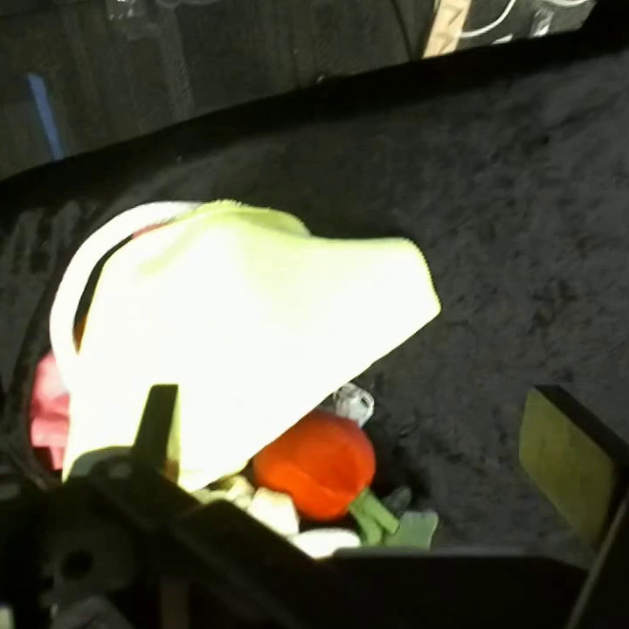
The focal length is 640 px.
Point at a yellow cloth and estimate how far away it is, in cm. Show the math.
Location: (252, 311)
Endpoints: (85, 329), (368, 367)
Apparent size = √((368 - 85)² + (367 - 329)²) = 286 px
Real size ≈ 18.3 cm
Distance = focal length × real size / apparent size = 640 × 18.3 / 286 = 41.0 cm
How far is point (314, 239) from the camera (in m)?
0.386
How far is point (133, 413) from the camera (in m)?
0.397
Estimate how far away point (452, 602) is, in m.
0.086
